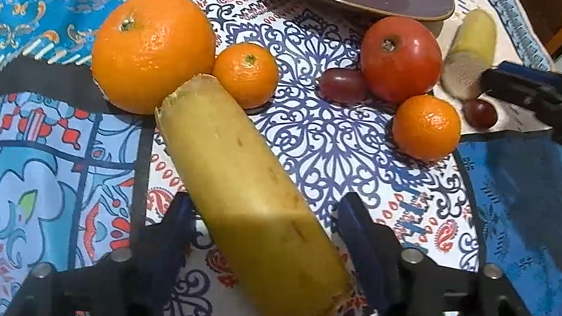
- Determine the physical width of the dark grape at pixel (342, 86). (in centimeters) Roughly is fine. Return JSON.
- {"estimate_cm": 3}
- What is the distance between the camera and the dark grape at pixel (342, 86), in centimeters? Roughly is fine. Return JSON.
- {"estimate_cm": 15}
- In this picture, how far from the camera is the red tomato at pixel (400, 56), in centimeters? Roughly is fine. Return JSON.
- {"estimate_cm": 13}
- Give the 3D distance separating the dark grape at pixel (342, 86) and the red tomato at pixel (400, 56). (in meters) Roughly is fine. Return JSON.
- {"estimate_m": 0.03}
